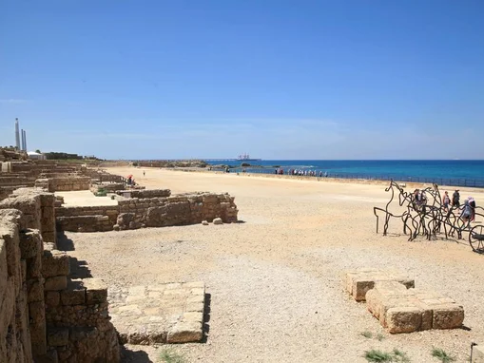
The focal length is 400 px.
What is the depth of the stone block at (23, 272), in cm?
471.5
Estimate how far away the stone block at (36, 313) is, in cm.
496.9
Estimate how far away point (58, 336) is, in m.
5.309
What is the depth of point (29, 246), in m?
4.836
